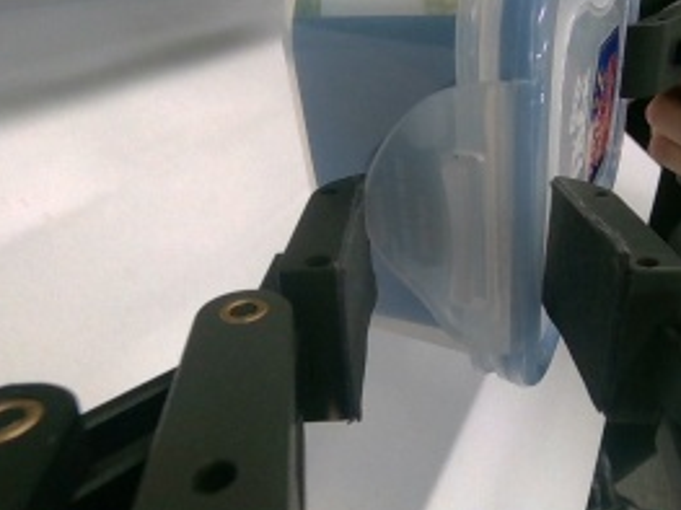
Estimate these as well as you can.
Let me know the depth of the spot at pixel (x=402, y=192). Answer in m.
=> 0.123 metres
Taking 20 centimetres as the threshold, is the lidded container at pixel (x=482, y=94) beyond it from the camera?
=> No
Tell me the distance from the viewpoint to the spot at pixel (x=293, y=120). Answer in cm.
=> 26.5 centimetres
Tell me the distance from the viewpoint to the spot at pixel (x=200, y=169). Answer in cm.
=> 22.2 centimetres
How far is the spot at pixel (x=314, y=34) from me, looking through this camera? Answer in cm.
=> 12.1 centimetres
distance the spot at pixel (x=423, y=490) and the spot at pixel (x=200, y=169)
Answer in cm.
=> 14.2 centimetres
